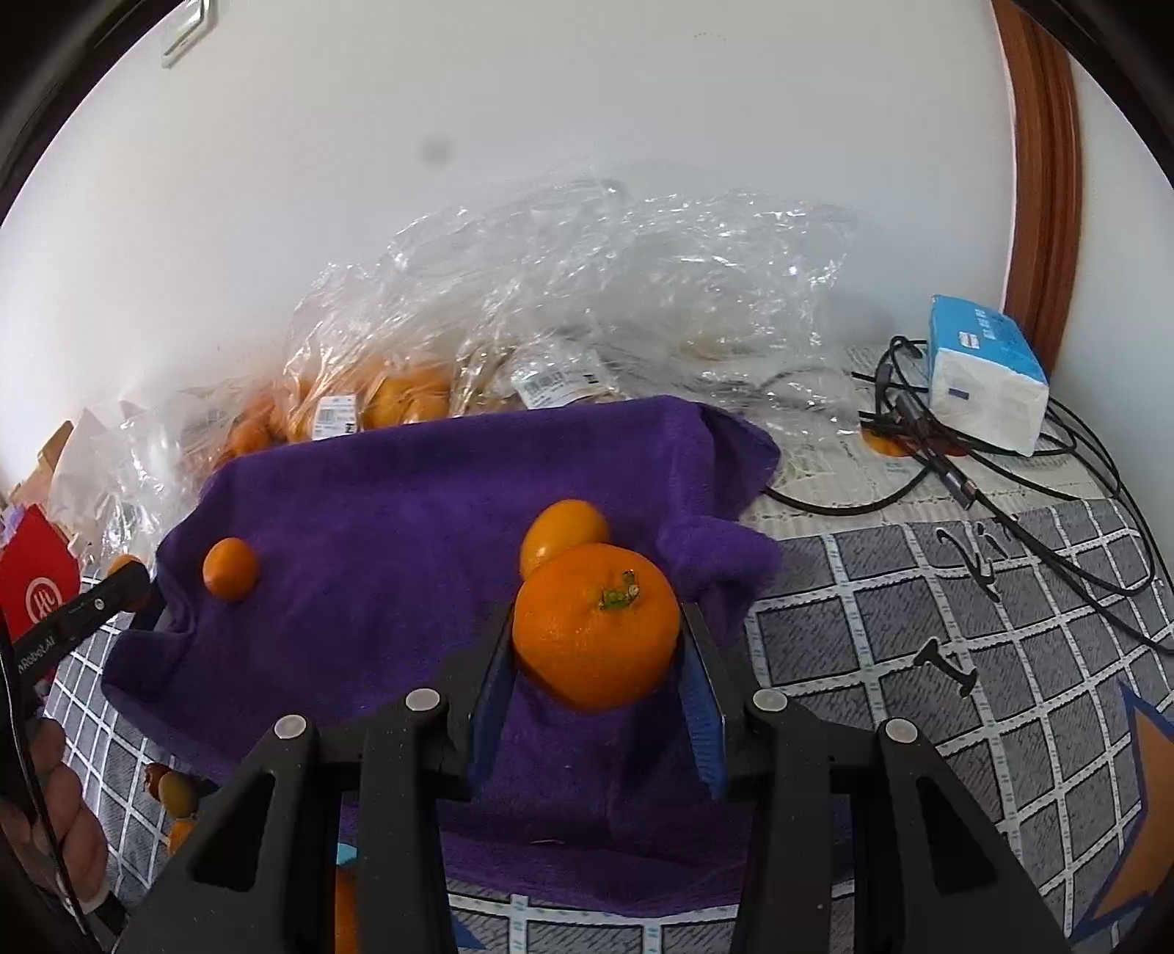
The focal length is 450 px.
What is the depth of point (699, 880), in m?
0.08
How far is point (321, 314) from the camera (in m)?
0.29
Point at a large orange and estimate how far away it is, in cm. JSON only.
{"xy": [596, 617], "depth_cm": 9.5}
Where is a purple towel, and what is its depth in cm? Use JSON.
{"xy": [385, 541], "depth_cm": 22.2}
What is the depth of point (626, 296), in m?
0.27
